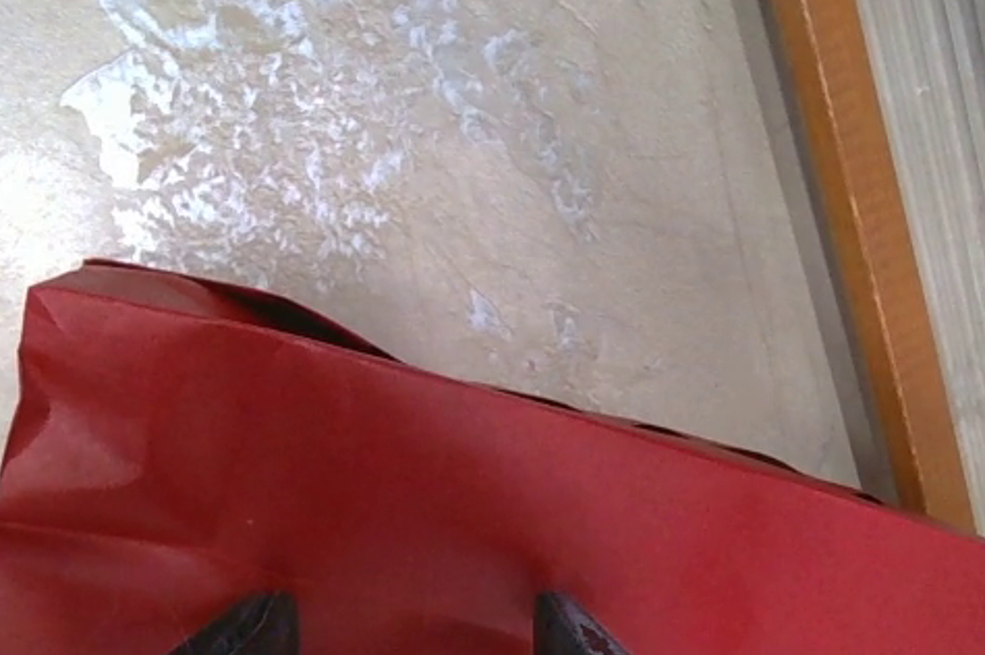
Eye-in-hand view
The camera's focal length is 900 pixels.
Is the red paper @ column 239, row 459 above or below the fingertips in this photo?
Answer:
above
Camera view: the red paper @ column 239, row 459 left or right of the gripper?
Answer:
left
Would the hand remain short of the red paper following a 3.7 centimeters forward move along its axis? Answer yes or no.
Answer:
no
